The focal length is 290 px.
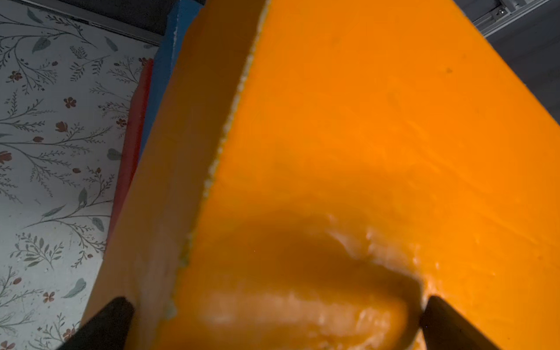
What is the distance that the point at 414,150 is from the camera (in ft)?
0.303

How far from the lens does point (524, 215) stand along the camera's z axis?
140mm

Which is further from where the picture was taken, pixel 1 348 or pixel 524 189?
pixel 1 348

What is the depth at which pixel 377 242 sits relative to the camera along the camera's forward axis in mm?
86

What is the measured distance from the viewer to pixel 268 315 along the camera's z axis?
0.070m

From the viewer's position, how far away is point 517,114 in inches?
5.18

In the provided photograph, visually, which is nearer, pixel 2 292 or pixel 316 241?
pixel 316 241

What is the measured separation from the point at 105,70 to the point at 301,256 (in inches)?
21.08

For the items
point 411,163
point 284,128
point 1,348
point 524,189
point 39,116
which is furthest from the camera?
point 39,116

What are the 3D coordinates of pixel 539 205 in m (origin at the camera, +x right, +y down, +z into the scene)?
(0.126, 0.013, 0.148)

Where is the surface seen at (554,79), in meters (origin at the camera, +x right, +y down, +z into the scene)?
(0.562, -0.185, 0.596)

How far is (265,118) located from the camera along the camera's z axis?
0.066m

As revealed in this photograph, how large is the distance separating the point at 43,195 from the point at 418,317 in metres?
0.463

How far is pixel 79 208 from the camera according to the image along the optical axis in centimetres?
41.3

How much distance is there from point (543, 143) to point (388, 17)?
0.125m

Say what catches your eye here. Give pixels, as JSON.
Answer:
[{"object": "red shoebox", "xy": [132, 141]}, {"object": "blue shoebox", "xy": [168, 64]}]

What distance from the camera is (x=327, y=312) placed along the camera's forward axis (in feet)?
0.258

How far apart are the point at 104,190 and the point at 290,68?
456 millimetres
